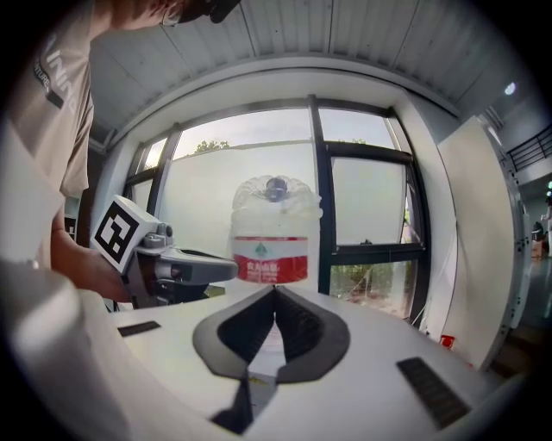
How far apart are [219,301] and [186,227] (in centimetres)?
124.7

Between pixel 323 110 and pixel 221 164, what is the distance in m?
1.163

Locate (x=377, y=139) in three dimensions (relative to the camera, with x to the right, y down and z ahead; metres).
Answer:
(0.982, -0.798, 0.988)

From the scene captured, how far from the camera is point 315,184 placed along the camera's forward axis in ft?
3.002

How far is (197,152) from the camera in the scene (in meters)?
1.155

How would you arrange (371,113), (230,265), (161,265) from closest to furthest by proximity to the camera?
(161,265) → (230,265) → (371,113)

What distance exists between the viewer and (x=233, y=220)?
31.7 cm

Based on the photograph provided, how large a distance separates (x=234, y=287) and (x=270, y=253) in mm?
141

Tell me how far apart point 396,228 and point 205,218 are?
5.396 feet

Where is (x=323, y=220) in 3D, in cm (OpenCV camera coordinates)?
(28.6, 0.6, 81.1)

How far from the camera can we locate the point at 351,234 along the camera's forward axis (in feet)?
3.029

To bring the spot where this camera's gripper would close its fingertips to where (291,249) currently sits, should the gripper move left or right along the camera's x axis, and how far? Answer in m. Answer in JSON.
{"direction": "right", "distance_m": 0.035}

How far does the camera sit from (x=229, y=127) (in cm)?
114.3

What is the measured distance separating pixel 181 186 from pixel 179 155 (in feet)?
1.476

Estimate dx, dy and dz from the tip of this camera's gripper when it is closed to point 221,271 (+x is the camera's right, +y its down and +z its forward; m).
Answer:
(-0.069, 0.015, 0.051)

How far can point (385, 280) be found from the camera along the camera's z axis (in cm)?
90.2

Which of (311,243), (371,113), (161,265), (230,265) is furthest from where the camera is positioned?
(371,113)

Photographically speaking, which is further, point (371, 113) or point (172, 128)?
point (172, 128)

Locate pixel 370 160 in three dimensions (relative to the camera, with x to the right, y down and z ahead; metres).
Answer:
(0.788, -0.511, 0.925)

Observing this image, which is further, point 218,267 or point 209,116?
point 209,116

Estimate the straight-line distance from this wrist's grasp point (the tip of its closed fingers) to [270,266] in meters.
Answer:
0.153

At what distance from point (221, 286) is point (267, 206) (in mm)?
981

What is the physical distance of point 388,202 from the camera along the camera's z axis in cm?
91.1

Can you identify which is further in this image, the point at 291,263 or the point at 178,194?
the point at 178,194

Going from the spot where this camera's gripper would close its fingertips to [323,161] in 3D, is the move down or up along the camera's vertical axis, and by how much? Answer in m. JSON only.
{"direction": "up", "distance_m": 0.471}

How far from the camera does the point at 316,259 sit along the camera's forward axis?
1.033ft

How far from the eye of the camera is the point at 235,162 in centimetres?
104.3
